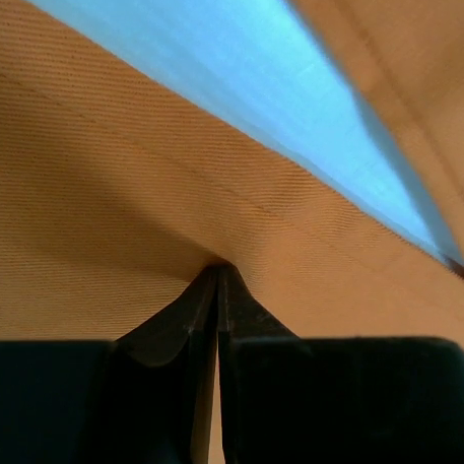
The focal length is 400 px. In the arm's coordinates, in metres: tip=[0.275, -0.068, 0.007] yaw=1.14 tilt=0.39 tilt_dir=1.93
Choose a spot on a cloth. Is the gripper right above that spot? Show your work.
Cloth: at (58, 182)
Spot straight below the gripper: (217, 271)
Offset right in the image: about -0.045 m
Offset up in the image: about 0.048 m
Image right, in the arm's axes = (cos(yaw), sin(yaw)) = (cos(1.14), sin(1.14)) = (0.418, 0.909)
Image up, in the arm's axes = (-sin(yaw), cos(yaw)) = (-0.909, 0.418)
Move = offset right * image right + offset up * image up = -0.045 * (0.418, 0.909) + 0.048 * (-0.909, 0.418) = (-0.062, -0.021) m
Goal = tip + move = (0.275, -0.068) + (-0.062, -0.021) = (0.213, -0.089) m
Length of the move = sqrt((-0.062)^2 + (-0.021)^2) = 0.065 m
Lined up (within 0.02 m)? 0.065 >= 0.02, so no
